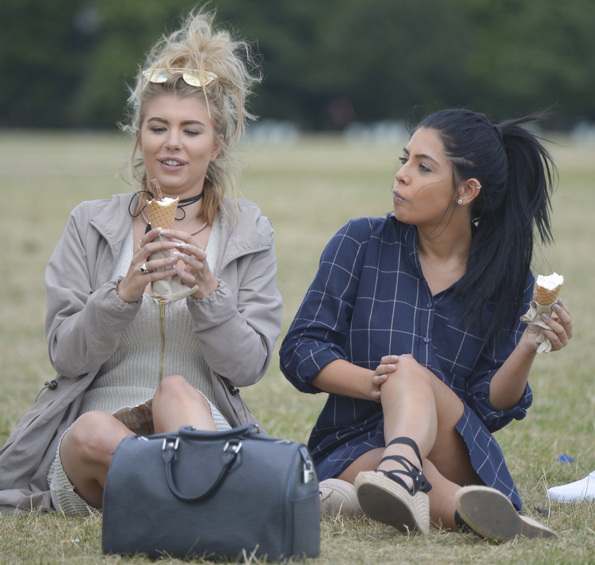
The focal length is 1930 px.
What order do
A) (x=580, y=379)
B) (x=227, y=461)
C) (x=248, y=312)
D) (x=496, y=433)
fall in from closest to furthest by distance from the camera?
1. (x=227, y=461)
2. (x=248, y=312)
3. (x=496, y=433)
4. (x=580, y=379)

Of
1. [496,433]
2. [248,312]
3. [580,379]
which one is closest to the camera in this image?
[248,312]

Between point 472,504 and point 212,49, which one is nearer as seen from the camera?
point 472,504

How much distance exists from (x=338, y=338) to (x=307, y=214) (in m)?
27.3

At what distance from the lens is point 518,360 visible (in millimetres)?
7535

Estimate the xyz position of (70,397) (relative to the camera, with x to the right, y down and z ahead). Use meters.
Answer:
(-0.89, 0.45, 7.54)

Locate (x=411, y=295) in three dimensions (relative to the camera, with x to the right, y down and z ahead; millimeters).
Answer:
(475, 54, 8070)

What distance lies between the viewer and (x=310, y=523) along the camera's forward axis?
20.1ft

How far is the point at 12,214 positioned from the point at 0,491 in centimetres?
2699

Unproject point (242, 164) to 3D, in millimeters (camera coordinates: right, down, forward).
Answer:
(-242, -520, 8523)

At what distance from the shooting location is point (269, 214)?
35.4 meters

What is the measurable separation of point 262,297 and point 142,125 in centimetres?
89

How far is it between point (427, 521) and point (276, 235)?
23334mm

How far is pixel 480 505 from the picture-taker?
6570 millimetres

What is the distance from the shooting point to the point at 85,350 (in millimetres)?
7266

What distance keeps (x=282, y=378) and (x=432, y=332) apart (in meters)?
6.12

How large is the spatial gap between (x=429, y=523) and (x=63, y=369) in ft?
5.03

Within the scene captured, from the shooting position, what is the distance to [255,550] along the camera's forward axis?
596 cm

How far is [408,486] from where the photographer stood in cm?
655

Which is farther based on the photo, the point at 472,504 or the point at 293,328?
the point at 293,328

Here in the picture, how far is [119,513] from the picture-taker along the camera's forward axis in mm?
6102

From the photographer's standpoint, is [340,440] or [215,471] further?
[340,440]

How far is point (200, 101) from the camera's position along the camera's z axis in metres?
8.00
